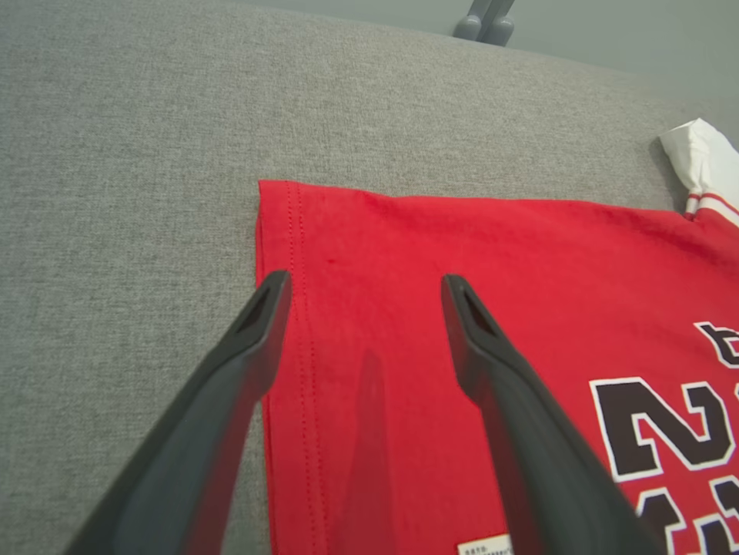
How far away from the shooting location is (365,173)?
189 millimetres

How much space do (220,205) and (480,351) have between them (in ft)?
0.418

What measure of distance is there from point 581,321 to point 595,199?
3.25 inches

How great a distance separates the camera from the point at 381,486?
0.135m

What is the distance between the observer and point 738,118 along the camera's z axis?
326 millimetres

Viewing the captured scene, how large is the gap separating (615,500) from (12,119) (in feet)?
0.802

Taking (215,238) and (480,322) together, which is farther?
(215,238)

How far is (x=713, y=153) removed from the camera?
0.831ft

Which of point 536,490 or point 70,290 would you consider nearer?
point 536,490

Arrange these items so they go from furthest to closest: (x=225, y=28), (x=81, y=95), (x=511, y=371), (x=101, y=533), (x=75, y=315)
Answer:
1. (x=225, y=28)
2. (x=81, y=95)
3. (x=75, y=315)
4. (x=511, y=371)
5. (x=101, y=533)

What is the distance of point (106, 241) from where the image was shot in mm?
144

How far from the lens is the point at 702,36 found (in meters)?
0.609

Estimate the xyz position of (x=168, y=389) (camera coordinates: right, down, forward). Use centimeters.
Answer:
(-7.1, 3.9, 13.0)

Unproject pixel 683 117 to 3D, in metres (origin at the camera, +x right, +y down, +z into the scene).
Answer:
(0.252, -0.128, 0.298)

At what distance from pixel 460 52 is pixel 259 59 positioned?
0.468ft

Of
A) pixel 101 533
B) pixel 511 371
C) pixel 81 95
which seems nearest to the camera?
pixel 101 533

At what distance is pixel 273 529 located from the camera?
0.402ft

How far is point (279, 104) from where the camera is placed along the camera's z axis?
7.68 inches

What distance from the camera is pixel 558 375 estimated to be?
169 mm

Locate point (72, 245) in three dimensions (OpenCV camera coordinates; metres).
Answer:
(-0.116, -0.012, 0.140)

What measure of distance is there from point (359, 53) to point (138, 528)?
0.833 ft

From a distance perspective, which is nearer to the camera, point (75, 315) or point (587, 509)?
point (587, 509)

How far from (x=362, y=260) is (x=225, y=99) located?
4.39 inches
